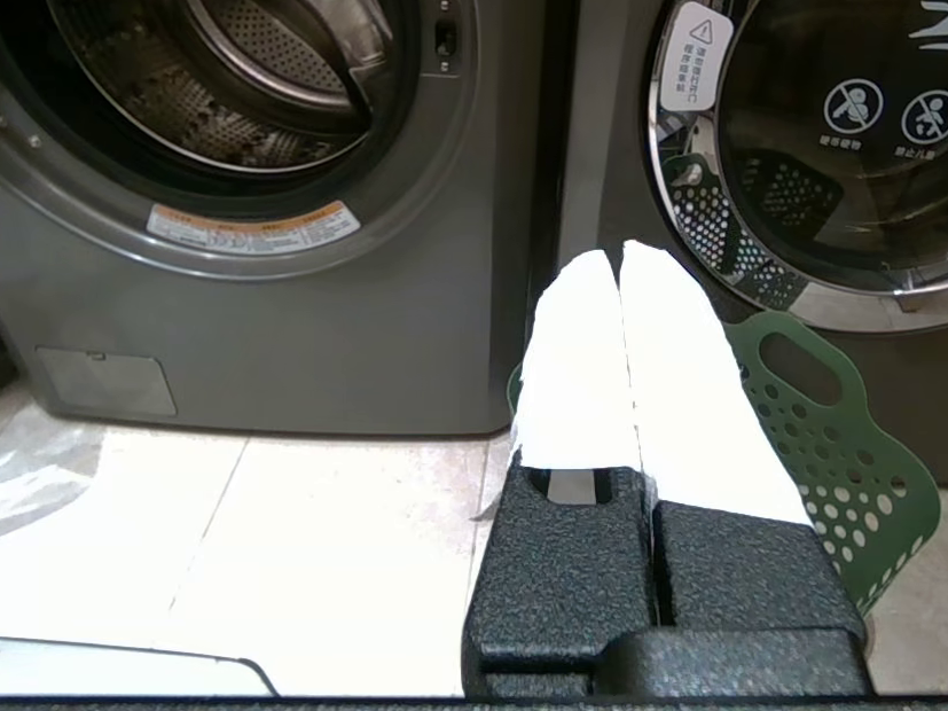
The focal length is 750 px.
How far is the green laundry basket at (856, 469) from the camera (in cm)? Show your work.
Actual span ~ 27.1 cm
Endpoints: (776, 312), (904, 564)
Span in the image = sqrt((904 - 776)**2 + (564 - 312)**2) = 283 px
Distance from the camera = focal length * actual span / span in the image = 750 * 27.1 / 283 = 71.8 cm
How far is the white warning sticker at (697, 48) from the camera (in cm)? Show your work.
Actual span ~ 9.3 cm
Endpoints: (681, 110), (708, 8)
Span in the image = sqrt((708 - 681)**2 + (110 - 8)**2) = 106 px
Distance from the camera = focal length * actual span / span in the image = 750 * 9.3 / 106 = 65.8 cm
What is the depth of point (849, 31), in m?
0.671
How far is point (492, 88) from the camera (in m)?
0.749
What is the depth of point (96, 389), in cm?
99.8
